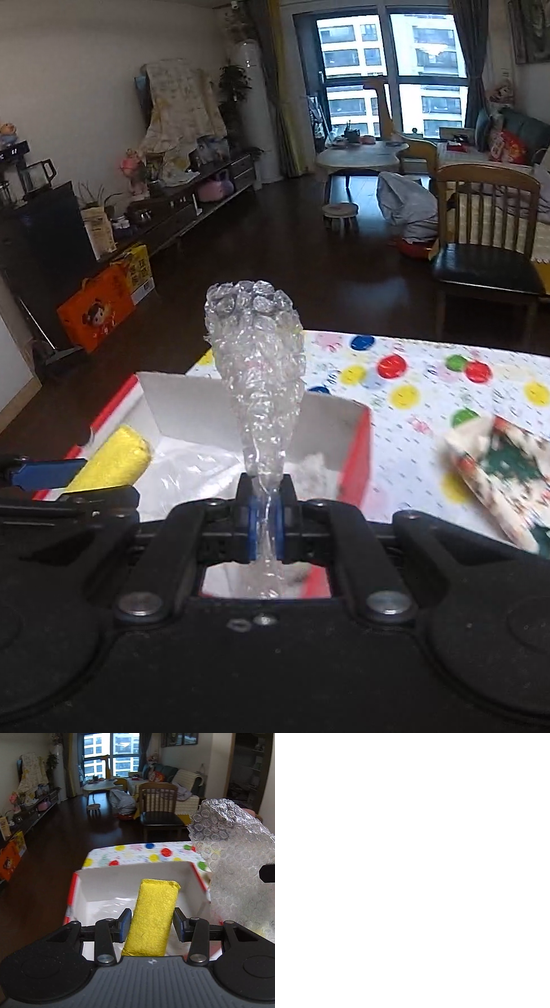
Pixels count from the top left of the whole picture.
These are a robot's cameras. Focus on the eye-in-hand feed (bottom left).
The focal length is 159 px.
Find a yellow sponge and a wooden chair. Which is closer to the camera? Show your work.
Yellow sponge: pixel (153, 915), depth ≈ 13.6 cm
Wooden chair: pixel (160, 805), depth ≈ 176.1 cm
Compare the depths: 13.6 < 176.1
Answer: yellow sponge
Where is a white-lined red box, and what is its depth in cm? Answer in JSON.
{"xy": [132, 873], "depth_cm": 37.2}
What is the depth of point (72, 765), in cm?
325.4
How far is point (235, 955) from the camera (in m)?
0.057
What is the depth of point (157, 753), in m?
3.478
